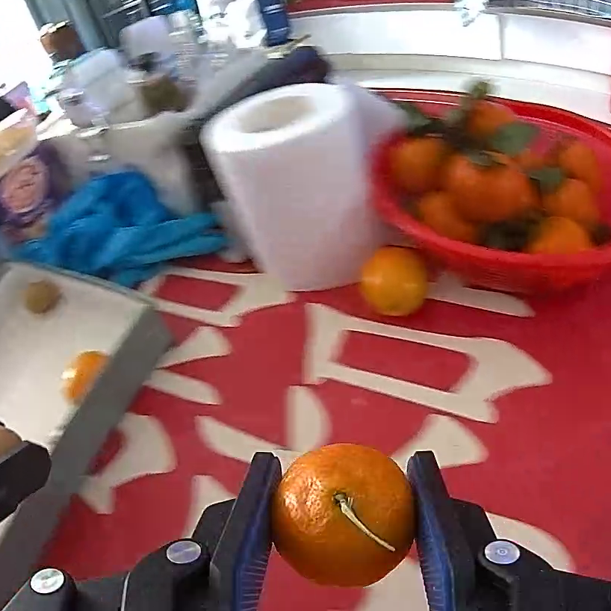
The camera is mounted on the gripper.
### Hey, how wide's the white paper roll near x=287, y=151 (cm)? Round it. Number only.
8

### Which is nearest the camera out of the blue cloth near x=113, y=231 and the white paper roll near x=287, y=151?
white paper roll

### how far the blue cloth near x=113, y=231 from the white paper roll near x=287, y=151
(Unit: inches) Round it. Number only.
7

